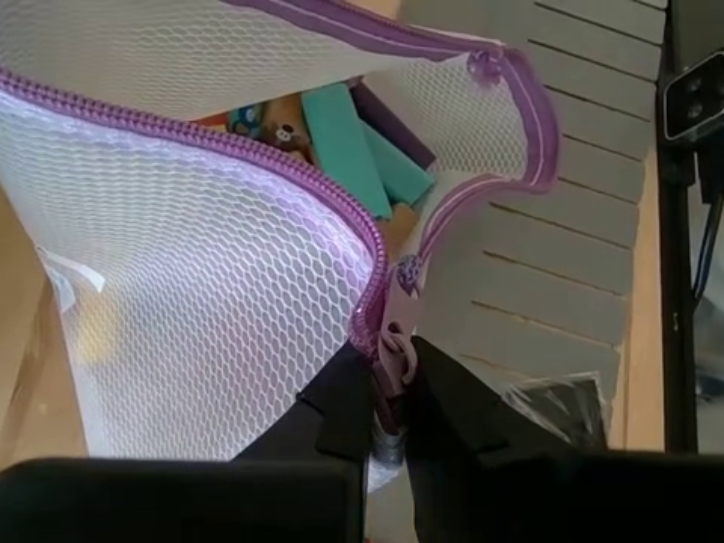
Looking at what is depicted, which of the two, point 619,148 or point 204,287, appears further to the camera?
point 619,148

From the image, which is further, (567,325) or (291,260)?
(567,325)

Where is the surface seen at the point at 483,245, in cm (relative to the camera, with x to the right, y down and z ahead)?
(7.5, -1.6, 31.1)

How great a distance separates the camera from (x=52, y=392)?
243 millimetres

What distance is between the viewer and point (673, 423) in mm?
305

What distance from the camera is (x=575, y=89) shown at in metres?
0.352

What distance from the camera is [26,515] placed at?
0.034 m

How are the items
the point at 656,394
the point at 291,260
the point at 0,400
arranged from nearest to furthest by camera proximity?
the point at 291,260
the point at 0,400
the point at 656,394

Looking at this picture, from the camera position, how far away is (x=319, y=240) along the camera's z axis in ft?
0.408

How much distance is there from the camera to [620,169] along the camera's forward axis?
0.343 meters

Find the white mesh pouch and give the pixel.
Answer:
(177,287)

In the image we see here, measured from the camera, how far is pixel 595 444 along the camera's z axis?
0.291m

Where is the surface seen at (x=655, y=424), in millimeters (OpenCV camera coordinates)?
(176, 92, 302)

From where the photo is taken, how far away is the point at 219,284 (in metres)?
0.144

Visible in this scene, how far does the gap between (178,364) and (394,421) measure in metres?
0.095

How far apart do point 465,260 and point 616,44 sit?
0.688 ft

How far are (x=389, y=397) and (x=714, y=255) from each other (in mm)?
330

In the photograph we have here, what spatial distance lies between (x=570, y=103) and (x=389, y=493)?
28.4 cm
